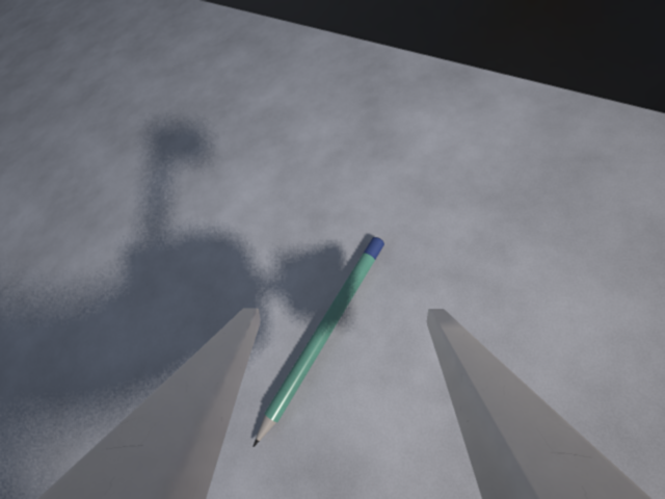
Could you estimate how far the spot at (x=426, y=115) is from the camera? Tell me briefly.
Its depth is about 0.281 m.
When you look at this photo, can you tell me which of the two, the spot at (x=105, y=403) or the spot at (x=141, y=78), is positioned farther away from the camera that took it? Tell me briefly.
The spot at (x=141, y=78) lies farther out.
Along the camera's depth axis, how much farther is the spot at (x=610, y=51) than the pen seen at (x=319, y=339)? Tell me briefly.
1.139 m behind.
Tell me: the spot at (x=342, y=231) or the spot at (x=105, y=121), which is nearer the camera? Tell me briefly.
That would be the spot at (x=342, y=231).
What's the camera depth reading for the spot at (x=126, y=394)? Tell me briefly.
Close to 0.224 m.
